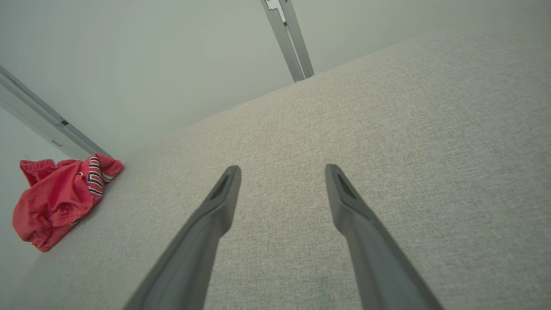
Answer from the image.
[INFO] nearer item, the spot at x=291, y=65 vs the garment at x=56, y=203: garment at x=56, y=203
